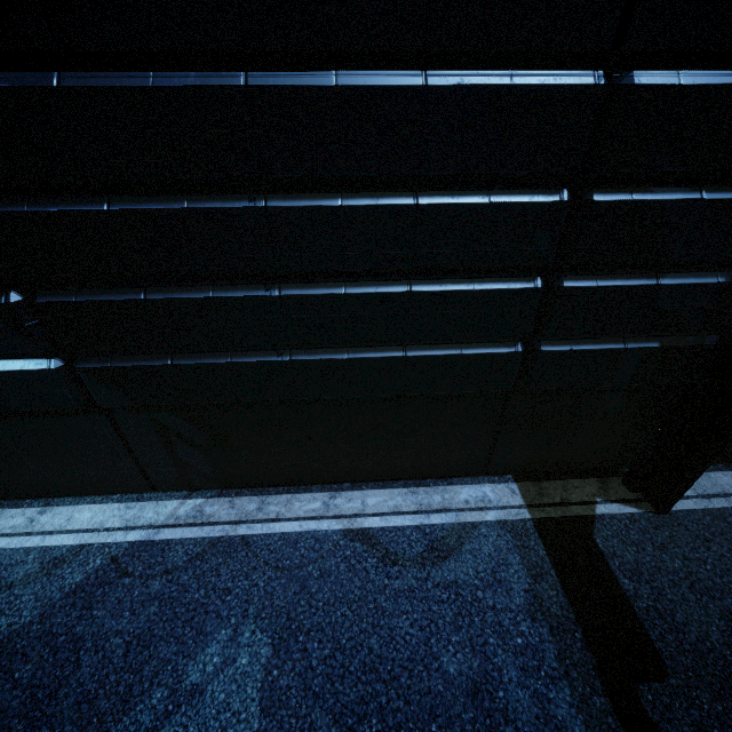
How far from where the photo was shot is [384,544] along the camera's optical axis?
19.2 feet

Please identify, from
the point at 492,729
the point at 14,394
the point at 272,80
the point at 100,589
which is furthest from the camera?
the point at 100,589

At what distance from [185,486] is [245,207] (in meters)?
5.16

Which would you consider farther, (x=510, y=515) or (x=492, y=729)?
(x=510, y=515)

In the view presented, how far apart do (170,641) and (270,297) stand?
15.5ft

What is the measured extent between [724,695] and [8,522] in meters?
10.6

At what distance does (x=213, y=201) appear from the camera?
11.8 ft

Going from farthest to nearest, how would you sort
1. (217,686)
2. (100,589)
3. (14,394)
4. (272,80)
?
1. (100,589)
2. (14,394)
3. (217,686)
4. (272,80)

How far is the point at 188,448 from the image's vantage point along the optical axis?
5953 mm

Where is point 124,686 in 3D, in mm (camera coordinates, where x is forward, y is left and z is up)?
(4484, 2964, -3931)

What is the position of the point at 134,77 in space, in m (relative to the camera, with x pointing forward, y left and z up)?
(3.00, 1.90, 2.36)

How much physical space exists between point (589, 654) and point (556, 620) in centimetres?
47

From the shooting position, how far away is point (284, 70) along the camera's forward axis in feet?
10.9

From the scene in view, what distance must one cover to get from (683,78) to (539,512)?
591 centimetres

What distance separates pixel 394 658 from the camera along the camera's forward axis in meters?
4.70

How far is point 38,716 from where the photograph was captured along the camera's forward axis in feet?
14.0

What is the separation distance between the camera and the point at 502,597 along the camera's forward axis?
5250 mm

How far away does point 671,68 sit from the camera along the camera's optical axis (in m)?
3.46

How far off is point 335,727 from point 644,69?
7593mm

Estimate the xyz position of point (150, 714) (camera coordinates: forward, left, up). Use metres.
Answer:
(4.29, 2.52, -4.08)

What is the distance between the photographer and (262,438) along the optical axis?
5906 mm

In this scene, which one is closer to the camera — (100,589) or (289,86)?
(289,86)

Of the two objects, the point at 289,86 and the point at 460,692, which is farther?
the point at 460,692
